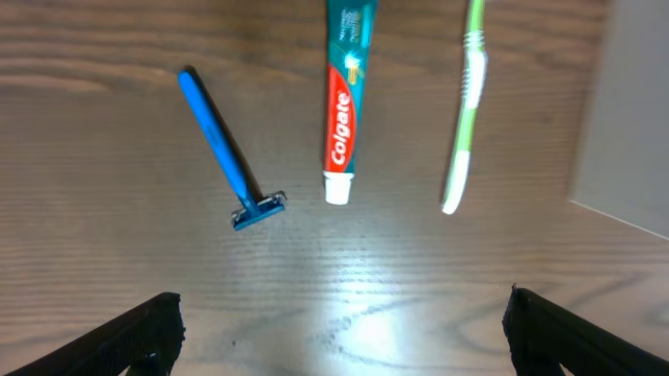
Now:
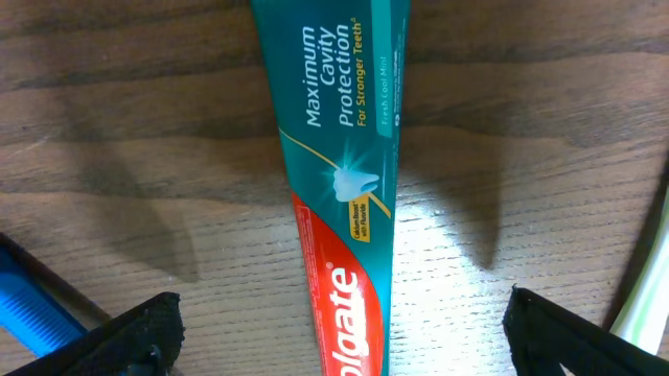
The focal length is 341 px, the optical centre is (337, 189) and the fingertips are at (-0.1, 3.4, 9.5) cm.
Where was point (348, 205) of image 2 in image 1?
[348, 69]
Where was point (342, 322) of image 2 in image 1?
[339, 118]
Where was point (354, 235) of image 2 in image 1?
[350, 81]
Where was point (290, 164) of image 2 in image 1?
[331, 52]
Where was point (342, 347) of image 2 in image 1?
[338, 131]
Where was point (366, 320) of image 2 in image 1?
[351, 117]
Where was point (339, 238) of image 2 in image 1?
[344, 81]
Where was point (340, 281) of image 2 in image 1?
[342, 99]
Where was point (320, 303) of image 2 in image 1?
[332, 109]
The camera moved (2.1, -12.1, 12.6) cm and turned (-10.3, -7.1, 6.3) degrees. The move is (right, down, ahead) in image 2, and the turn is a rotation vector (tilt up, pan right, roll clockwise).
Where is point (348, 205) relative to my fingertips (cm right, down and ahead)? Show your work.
In image 1: (348, 69)
Lens distortion: small
Corrected for the turn = (348, 69) rotated by (10.3, 7.1, -6.3) degrees = (375, -10)
Shift in y = -10 - 205 = -215 px
Pixels from centre = -10 - 189 = -199 px
Depth = (focal length * move down - pixels from centre * move ahead) / shift = (341 * (-12.1) - (-199) * 12.6) / (-215) = (-4126.1 - (-2507.4)) / (-215) = -1618.7 / (-215) = 7.5 cm
Right of the camera = (x - centre x) * depth / focal length = (348 - 337) * 7.5 / 341 = 0.2 cm
Down from the camera = (y - centre y) * depth / focal length = (205 - 189) * 7.5 / 341 = 0.4 cm
Offset = (right, down, depth) - fingertips = (0.2, 0.4, 7.5) - (-0.1, 3.4, 9.5) = (0.3, -3.0, -2.0) cm
Between the fingers? no
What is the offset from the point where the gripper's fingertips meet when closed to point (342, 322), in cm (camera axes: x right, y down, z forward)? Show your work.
In image 1: (339, 118)
Lens distortion: small
Corrected for the turn = (339, 118) rotated by (10.3, 7.1, -6.3) degrees = (371, 48)
Shift in y = 48 - 322 = -274 px
Pixels from centre = 48 - 189 = -141 px
Depth = (focal length * move down - pixels from centre * move ahead) / shift = (341 * (-12.1) - (-141) * 12.6) / (-274) = (-4126.1 - (-1776.6)) / (-274) = -2349.5 / (-274) = 8.6 cm
Right of the camera = (x - centre x) * depth / focal length = (342 - 337) * 8.6 / 341 = 0.1 cm
Down from the camera = (y - centre y) * depth / focal length = (322 - 189) * 8.6 / 341 = 3.4 cm
Offset = (right, down, depth) - fingertips = (0.1, 3.4, 8.6) - (-0.1, 3.4, 9.5) = (0.2, 0.0, -0.9) cm
Between the fingers? yes
